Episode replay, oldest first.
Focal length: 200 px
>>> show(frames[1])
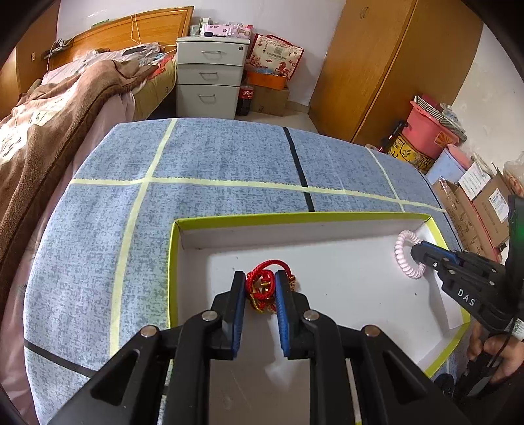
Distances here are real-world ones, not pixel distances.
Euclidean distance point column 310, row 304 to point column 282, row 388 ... 2.5 inches
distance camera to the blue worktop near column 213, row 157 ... 7.8 inches
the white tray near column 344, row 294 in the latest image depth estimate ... 5.5 inches
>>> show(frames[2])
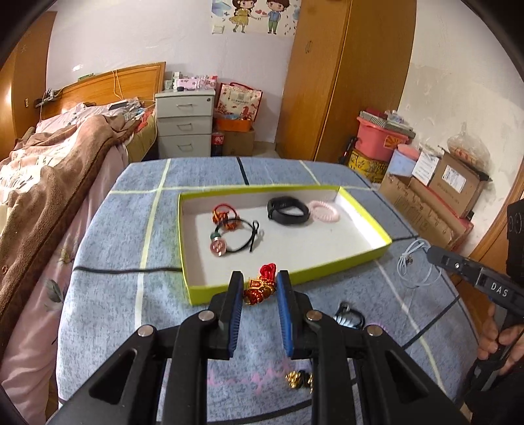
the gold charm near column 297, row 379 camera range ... 5.2 inches
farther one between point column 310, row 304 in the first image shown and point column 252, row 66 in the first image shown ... Point column 252, row 66 in the first image shown
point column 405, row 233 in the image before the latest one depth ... 7.1 inches
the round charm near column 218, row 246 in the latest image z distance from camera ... 9.0 inches
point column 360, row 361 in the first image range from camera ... 2.1 inches
